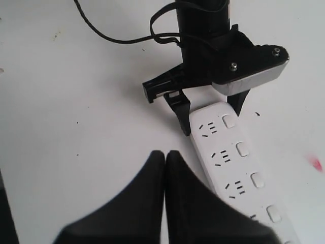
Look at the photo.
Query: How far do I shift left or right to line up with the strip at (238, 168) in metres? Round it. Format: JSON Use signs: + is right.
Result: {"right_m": 0.10}
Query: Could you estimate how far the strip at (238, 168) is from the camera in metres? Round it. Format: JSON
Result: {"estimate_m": 0.32}
